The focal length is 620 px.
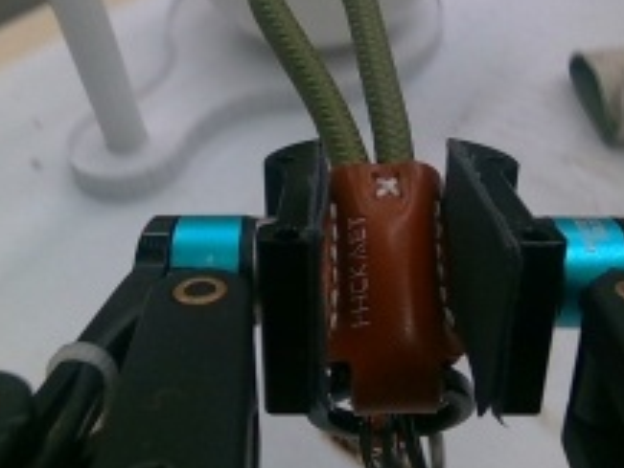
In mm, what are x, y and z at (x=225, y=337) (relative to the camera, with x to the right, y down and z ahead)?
(-9, 11, 68)

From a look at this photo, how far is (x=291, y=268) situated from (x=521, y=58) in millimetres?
318

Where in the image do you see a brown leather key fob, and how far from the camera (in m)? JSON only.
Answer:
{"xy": [383, 277], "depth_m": 0.102}

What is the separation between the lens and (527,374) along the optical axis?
8.5cm

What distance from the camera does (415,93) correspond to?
33.9cm

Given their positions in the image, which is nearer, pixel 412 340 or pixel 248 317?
pixel 248 317

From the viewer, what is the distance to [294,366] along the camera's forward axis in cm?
8.8

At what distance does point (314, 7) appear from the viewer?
11.54 inches

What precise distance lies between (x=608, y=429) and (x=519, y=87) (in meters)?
0.292

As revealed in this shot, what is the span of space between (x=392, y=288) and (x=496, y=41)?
31.0 cm

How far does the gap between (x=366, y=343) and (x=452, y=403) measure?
1.8cm

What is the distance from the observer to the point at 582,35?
14.41 inches

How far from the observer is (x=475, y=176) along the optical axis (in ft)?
0.319

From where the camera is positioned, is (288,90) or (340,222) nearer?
(340,222)

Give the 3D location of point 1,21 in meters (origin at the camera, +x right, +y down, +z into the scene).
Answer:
(-0.748, -0.514, 1.479)

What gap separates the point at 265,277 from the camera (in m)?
0.083

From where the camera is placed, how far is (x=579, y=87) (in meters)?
0.328

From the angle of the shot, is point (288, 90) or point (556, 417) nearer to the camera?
point (556, 417)
